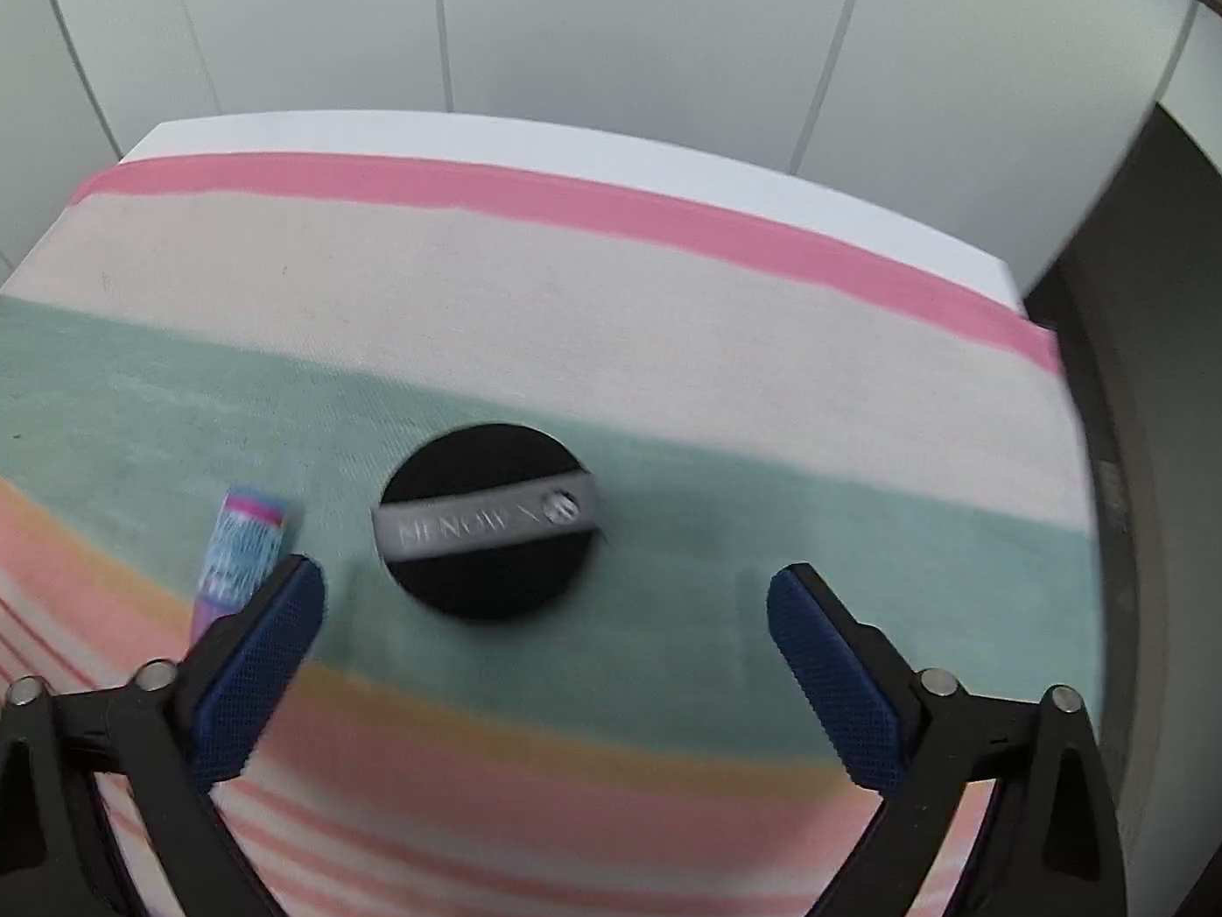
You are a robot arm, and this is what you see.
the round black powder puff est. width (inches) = 2.1
